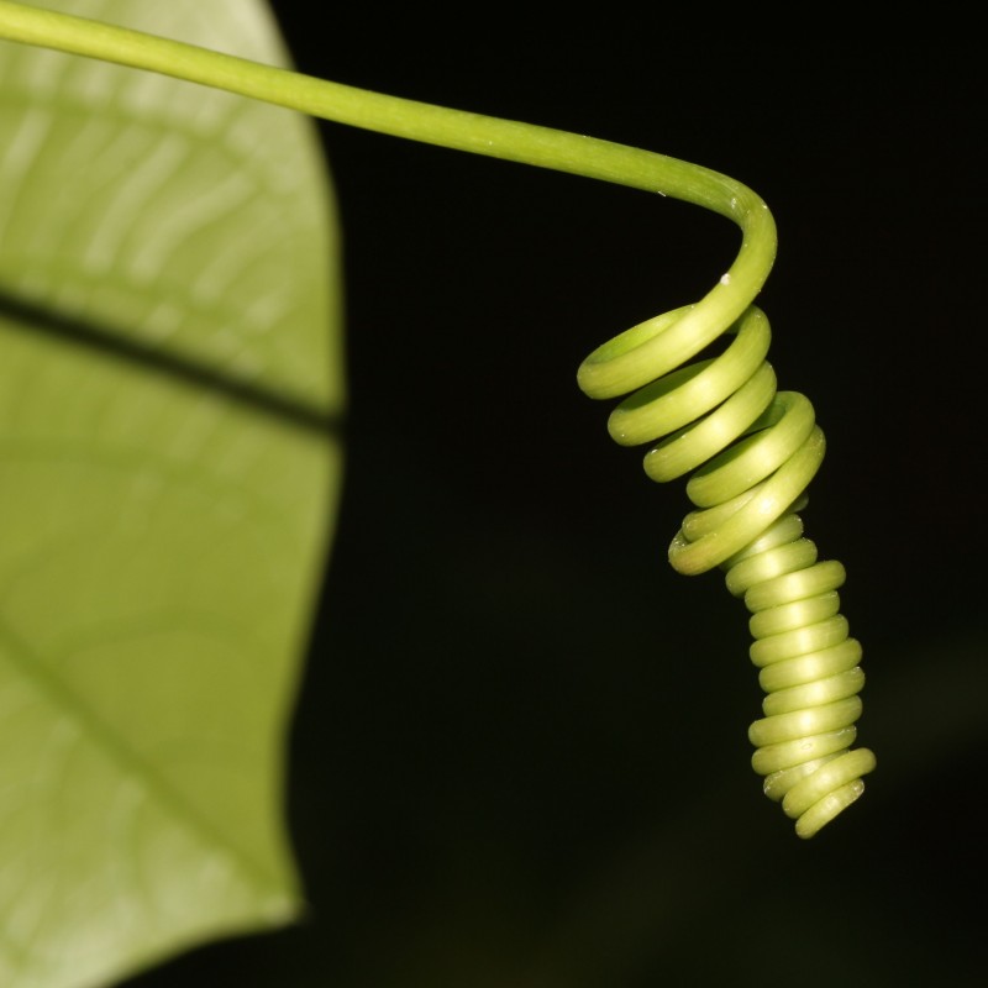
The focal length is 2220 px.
Calculate the distance from the spiral coil of tendril near x=747, y=515 to the spot at pixel x=115, y=398. Measure in centimeters. Answer: 4.8 cm
If I'm looking through this camera, how far away is the spot at pixel x=115, y=398? Measure in centimeters. Answer: 13.3 cm
Camera-to-spot at pixel x=183, y=261 range? Measure in centimeters. Answer: 13.4 cm
Find which of the spot at pixel x=216, y=525 and the spiral coil of tendril lies farther from the camera. Answer: the spot at pixel x=216, y=525
